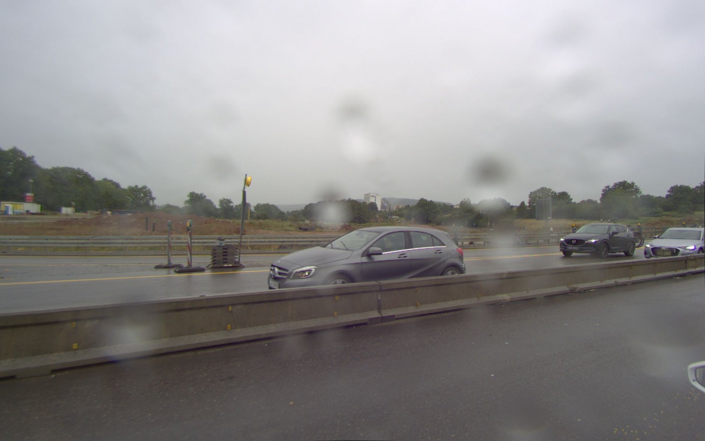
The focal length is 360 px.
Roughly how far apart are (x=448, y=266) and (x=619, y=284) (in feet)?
16.3

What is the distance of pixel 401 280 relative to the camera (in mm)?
5787

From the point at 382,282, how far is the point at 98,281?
6.81m

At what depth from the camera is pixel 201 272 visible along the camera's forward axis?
398 inches

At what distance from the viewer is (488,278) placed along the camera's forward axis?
692 centimetres

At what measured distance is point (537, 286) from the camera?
762 cm

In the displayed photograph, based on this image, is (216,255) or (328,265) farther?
(216,255)

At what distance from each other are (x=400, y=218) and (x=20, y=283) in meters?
22.9

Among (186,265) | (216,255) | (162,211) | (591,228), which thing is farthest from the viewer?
(162,211)

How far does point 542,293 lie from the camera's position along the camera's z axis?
7.77 meters

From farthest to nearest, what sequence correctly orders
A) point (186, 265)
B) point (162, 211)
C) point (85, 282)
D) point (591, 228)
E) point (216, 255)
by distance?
1. point (162, 211)
2. point (591, 228)
3. point (216, 255)
4. point (186, 265)
5. point (85, 282)

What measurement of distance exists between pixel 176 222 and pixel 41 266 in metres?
58.5

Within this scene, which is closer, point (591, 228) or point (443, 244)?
point (443, 244)

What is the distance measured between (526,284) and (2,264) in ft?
49.5

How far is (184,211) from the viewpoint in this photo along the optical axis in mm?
76434

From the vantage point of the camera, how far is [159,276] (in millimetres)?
9186

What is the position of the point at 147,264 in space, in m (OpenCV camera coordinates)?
(-6.71, 1.28, 11.68)

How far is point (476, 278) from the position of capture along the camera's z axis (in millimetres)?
6784

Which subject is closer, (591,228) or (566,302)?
(566,302)

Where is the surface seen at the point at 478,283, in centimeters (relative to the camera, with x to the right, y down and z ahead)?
(231, 108, 678)

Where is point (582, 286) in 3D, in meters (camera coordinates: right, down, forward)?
(5.49, 1.46, 8.72)

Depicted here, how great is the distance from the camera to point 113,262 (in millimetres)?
12081

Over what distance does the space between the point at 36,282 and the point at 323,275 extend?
6.77 metres
